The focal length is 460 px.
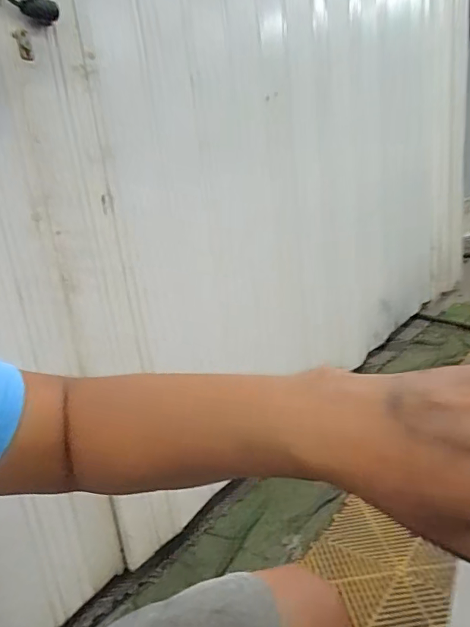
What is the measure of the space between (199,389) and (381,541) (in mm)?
998

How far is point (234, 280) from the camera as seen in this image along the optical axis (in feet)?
5.174

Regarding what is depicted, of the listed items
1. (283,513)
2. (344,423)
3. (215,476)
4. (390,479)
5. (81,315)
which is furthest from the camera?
(283,513)

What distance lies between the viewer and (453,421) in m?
0.185

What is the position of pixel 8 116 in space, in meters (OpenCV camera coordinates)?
(-0.362, -0.312, 0.742)

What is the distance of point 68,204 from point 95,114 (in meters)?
0.187

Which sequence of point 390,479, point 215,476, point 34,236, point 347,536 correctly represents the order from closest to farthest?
point 390,479, point 215,476, point 34,236, point 347,536

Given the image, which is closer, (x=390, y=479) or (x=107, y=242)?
(x=390, y=479)

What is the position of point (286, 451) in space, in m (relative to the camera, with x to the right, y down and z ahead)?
(0.027, 0.072, 0.234)

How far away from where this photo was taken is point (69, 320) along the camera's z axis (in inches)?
33.48

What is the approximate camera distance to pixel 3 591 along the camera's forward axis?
735 millimetres

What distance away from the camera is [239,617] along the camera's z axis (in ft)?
1.557

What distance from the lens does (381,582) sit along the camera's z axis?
0.964 metres

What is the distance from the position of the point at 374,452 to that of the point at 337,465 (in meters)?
0.021

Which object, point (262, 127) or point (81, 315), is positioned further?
point (262, 127)

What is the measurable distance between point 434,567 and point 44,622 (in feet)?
2.649

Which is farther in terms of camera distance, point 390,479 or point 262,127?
point 262,127

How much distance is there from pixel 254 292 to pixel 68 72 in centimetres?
102.1

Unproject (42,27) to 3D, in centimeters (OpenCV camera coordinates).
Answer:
(-31.0, -45.8, 75.6)

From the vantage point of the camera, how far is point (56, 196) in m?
0.800

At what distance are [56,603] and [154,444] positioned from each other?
778mm

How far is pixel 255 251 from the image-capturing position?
158.6 centimetres

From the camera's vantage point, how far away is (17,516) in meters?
0.749
